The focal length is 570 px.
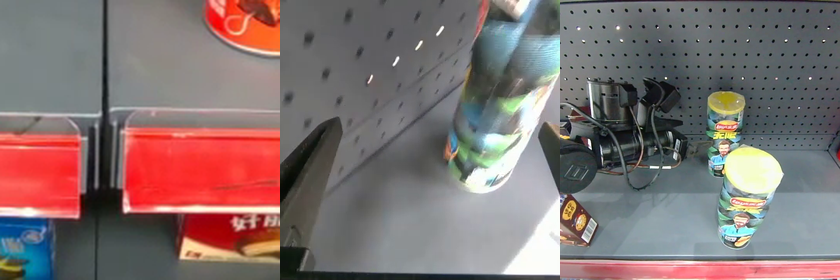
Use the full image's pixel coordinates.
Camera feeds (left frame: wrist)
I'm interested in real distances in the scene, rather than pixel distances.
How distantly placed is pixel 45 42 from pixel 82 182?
0.076 meters

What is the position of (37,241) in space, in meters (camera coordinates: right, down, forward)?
(-0.100, 0.098, 0.536)

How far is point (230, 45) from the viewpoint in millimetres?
286

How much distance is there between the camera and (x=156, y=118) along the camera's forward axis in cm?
25.3

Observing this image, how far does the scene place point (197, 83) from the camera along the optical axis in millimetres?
267

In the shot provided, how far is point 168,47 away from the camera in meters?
0.284

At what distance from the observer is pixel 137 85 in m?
0.264

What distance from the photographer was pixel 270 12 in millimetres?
267

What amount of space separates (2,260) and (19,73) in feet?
1.097

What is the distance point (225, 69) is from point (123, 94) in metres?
0.051

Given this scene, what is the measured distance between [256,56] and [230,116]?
0.043m

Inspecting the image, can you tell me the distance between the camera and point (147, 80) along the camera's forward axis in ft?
0.877

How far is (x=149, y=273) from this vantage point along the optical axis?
641 mm

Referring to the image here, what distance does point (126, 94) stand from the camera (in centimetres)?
26.0

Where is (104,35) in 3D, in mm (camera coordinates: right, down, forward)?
(-19, -52, 291)

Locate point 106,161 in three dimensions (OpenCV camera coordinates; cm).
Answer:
(-1.6, 1.0, 25.9)
